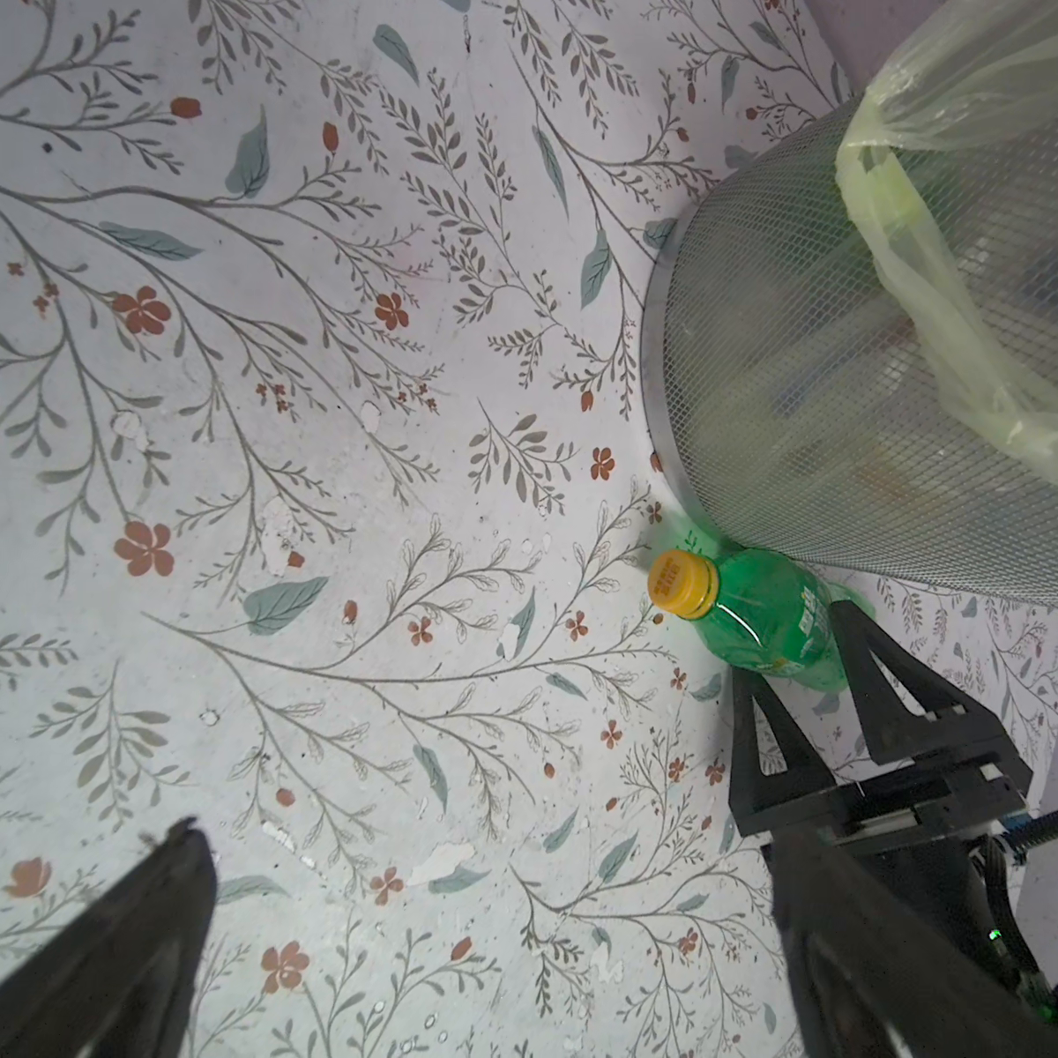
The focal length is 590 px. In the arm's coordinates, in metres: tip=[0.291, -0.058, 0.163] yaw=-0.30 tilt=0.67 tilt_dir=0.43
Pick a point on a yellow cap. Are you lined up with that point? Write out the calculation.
Yellow cap: pixel (683, 583)
Spot straight below the gripper: (302, 647)
Offset right in the picture ≈ 0.165 m
Offset up in the picture ≈ 0.018 m
Picture right, in the arm's axes = (cos(yaw), sin(yaw)) = (cos(-0.30), sin(-0.30)) = (0.955, -0.296)
Picture up, in the arm's axes = (-sin(yaw), cos(yaw)) = (0.296, 0.955)
Move = offset right · picture right + offset up · picture up = 0.165 · (0.955, -0.296) + 0.018 · (0.296, 0.955) = (0.163, -0.032) m
New position = tip + move = (0.291, -0.058) + (0.163, -0.032) = (0.454, -0.090) m
Length of the move = √(0.163² + (-0.032)²) = 0.166 m
Lined up (within 0.02 m)? 0.166 ≥ 0.02, so no
